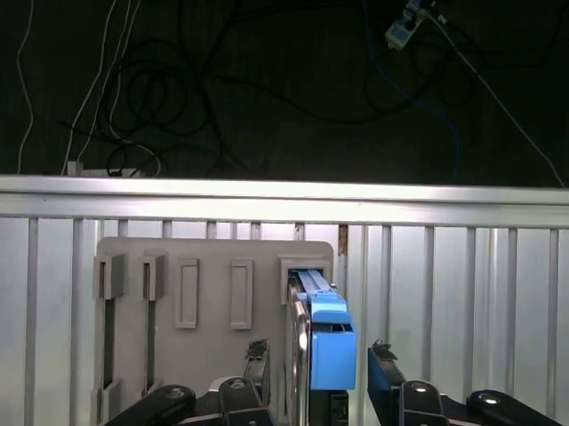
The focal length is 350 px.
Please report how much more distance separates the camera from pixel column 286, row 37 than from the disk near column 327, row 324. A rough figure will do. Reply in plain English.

Just about 990 mm.

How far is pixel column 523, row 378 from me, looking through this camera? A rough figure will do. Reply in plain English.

I'd say 325 mm.

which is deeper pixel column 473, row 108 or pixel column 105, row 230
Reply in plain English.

Pixel column 473, row 108 is farther.

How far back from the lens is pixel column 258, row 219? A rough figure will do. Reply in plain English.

Approximately 320 mm.

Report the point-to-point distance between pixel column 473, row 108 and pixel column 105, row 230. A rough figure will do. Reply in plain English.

That's roughly 1236 mm.

